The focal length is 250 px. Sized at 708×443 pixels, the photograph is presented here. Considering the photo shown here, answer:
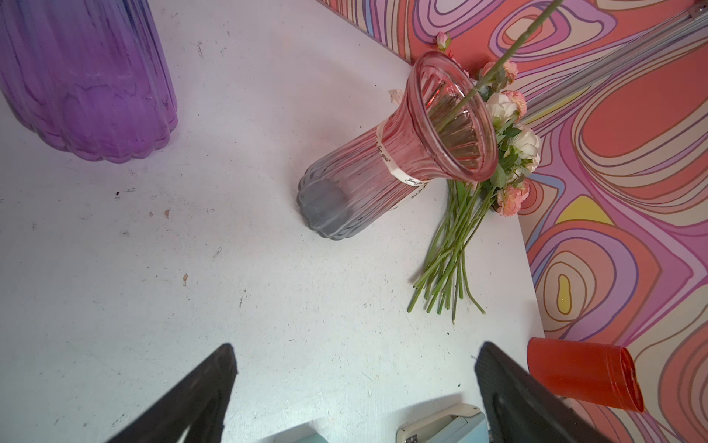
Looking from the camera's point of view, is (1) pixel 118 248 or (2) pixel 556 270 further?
(2) pixel 556 270

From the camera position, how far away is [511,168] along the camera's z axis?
586 millimetres

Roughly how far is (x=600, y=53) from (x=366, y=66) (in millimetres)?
618

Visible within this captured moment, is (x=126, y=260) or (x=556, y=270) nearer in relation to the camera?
(x=126, y=260)

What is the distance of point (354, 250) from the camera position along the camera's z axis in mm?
362

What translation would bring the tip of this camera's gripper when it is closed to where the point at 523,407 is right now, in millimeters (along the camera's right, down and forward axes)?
(45, -3, -28)

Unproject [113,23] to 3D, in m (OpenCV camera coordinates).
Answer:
(-0.145, -0.108, 0.147)

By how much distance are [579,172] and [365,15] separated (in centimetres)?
66.1

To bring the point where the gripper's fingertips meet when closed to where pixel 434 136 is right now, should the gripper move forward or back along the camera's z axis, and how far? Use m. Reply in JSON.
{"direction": "forward", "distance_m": 0.063}

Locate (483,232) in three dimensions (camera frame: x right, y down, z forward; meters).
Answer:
(0.299, 0.033, 0.582)

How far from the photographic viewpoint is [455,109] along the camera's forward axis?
0.21 meters

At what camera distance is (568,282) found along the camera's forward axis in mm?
647

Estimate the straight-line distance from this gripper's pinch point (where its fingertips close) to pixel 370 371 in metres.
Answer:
0.27

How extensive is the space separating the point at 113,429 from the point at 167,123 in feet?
0.81

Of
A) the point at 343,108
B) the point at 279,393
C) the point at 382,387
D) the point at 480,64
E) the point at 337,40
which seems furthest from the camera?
the point at 480,64

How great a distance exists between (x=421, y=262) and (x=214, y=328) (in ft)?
1.06

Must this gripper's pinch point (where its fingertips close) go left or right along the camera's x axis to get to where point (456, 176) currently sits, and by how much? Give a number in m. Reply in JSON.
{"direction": "right", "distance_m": 0.071}

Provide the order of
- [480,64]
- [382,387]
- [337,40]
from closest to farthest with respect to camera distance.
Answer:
[382,387] < [337,40] < [480,64]

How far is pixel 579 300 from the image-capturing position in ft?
2.05

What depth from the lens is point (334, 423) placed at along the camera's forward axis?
0.29 metres

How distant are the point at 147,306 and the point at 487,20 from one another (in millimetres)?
749

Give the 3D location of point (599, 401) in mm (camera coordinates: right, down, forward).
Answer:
(459, 325, 467)

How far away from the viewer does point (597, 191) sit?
627mm

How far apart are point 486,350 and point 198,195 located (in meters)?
0.29

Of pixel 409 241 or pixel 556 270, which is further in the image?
pixel 556 270

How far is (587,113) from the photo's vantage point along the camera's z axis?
2.185ft

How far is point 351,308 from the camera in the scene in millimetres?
336
